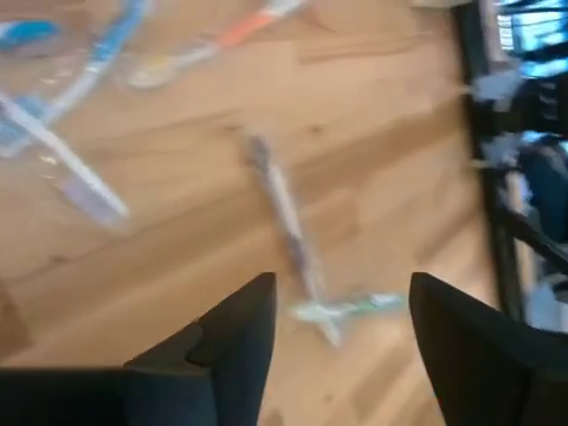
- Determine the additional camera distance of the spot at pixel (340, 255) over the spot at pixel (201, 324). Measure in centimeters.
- about 27.0 centimeters
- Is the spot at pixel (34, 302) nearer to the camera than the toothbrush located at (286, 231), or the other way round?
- the spot at pixel (34, 302)
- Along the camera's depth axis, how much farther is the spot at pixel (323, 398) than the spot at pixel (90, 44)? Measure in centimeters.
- about 11.4 centimeters
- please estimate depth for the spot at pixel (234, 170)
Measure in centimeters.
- about 27.1 centimeters
